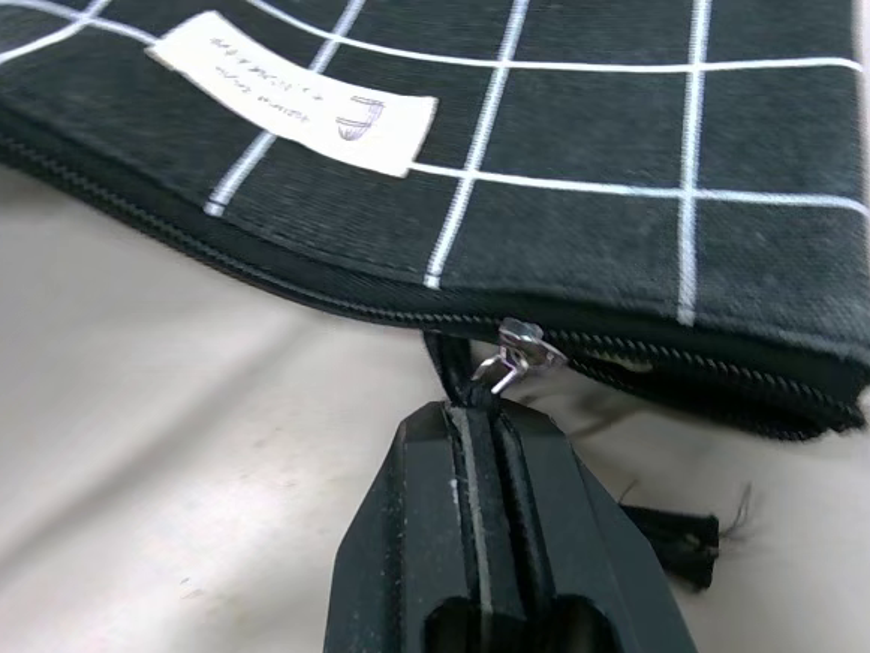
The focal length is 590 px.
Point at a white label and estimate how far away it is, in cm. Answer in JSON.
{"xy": [367, 128], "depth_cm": 11.8}
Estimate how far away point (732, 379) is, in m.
0.092
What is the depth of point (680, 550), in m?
0.097
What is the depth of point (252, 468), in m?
0.110
